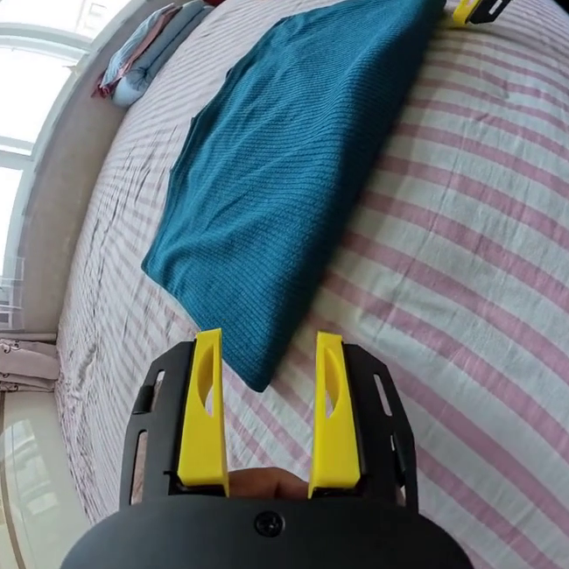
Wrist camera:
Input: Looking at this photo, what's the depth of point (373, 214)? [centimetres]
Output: Roughly 20.6 cm from the viewpoint.
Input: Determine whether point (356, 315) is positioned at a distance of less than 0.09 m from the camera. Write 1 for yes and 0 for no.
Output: 0
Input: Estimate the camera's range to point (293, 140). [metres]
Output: 0.254 m or so.
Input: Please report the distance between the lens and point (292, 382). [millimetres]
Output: I'd estimate 223 mm.
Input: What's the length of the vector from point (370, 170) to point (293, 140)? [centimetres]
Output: Roughly 9.4 cm.
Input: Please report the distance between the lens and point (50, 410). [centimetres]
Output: Depth: 102.0 cm.
